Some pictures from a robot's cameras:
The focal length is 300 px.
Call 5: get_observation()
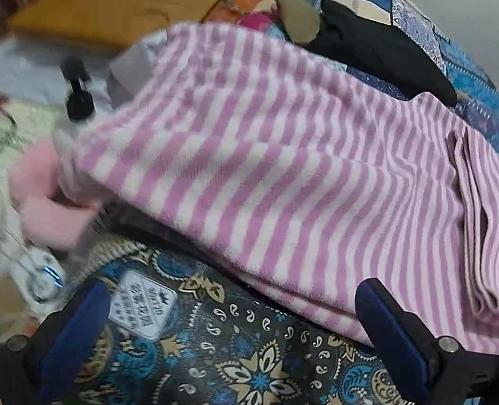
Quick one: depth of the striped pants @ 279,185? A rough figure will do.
154mm.
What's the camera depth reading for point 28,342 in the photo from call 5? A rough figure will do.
59mm.
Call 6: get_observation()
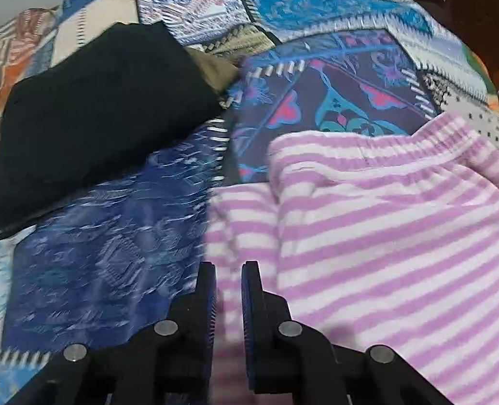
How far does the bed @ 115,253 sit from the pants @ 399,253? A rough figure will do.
184mm.
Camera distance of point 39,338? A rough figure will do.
155mm.
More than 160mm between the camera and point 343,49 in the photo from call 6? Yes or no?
Yes.
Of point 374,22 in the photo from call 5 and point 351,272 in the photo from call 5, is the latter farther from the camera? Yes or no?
No.
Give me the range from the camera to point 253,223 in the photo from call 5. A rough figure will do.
149mm.
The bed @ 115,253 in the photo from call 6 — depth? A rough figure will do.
197mm.
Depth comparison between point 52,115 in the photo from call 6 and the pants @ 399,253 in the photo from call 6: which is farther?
Point 52,115 in the photo from call 6.
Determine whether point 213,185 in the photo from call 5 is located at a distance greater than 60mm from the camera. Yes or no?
Yes.
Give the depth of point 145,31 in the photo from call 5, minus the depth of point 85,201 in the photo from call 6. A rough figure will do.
150mm.
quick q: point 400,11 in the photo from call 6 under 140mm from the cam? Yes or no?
No.
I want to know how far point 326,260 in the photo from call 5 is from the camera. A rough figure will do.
153mm.
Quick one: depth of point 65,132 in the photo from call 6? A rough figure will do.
225mm.
